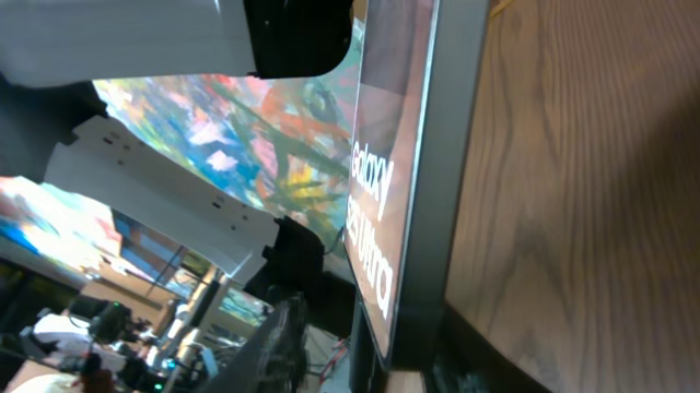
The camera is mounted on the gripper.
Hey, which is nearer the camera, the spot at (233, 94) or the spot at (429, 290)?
the spot at (429, 290)
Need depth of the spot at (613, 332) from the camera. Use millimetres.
217 millimeters
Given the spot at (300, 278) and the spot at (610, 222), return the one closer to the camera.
the spot at (610, 222)
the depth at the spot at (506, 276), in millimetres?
307 millimeters
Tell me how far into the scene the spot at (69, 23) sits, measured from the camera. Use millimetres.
224 millimeters
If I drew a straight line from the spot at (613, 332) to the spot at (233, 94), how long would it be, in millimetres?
1013 millimeters
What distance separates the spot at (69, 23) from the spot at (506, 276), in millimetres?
373 millimeters
